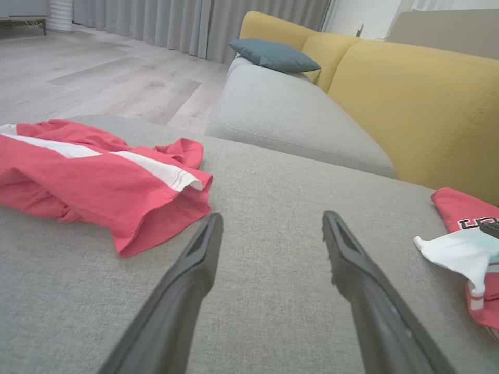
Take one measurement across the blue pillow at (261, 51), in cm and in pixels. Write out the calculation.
Actual size ≈ 65.1 cm
Edges: (229, 43), (320, 67)
Size in the image = √((320 − 229)² + (67 − 43)²) = 94 px
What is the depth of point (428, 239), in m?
0.343
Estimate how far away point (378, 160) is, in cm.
72.8
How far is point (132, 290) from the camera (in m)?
0.189
